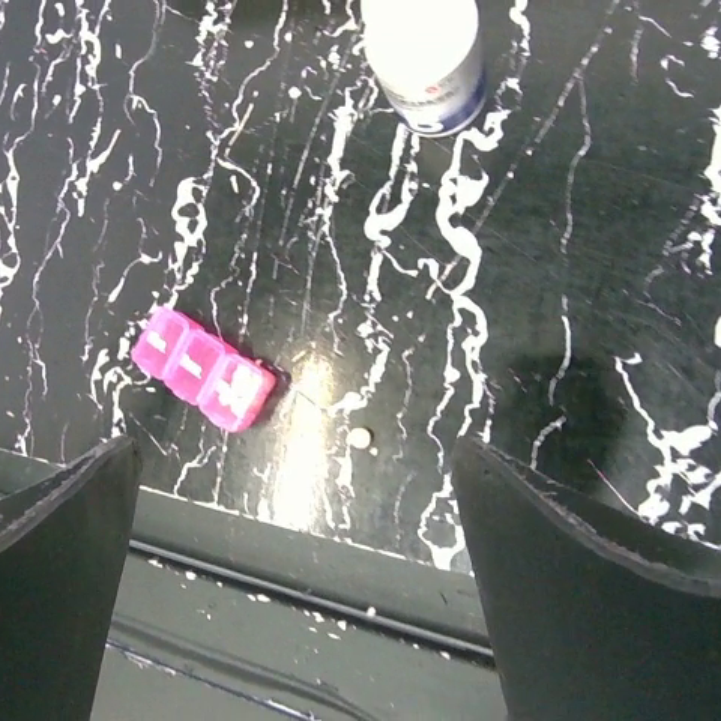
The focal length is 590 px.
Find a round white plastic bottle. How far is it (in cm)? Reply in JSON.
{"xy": [422, 44], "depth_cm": 24.9}
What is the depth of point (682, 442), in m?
0.271
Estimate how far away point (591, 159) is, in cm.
29.1
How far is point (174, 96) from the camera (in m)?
0.384
